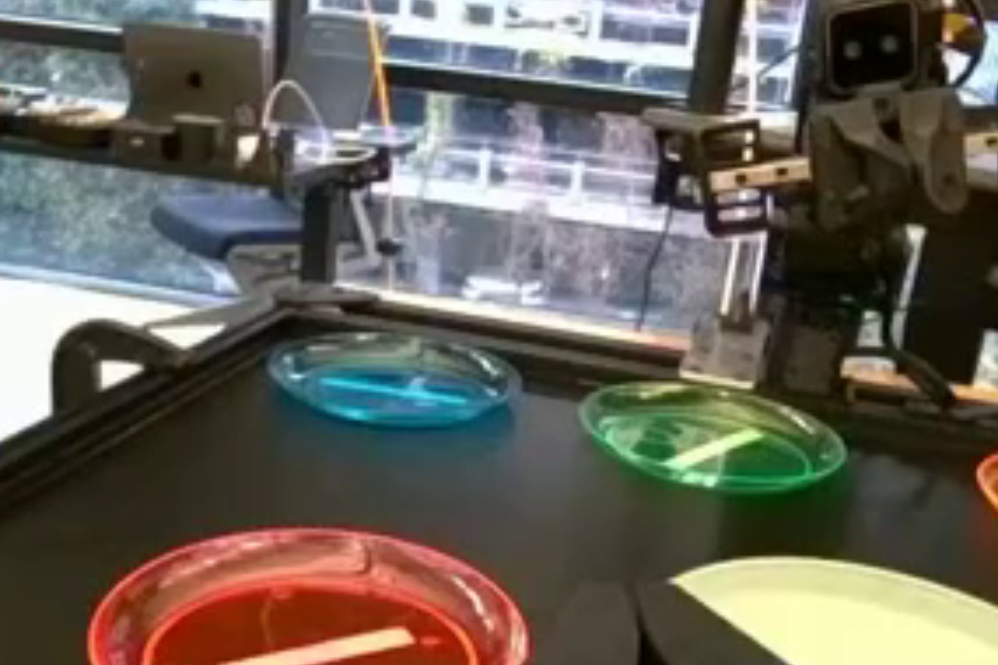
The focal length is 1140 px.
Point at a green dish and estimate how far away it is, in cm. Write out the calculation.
Pixel: (712, 435)
Edge pixels: (579, 419), (846, 457)
Size in pixels = √((846 - 579)² + (457 - 419)²) = 270 px
Physical size ≈ 15.5 cm
Distance = focal length × physical size / size in pixels = 1140 × 15.5 / 270 = 65.4 cm
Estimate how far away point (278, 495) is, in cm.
55.8
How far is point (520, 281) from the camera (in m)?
3.380
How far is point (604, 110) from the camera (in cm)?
319.8
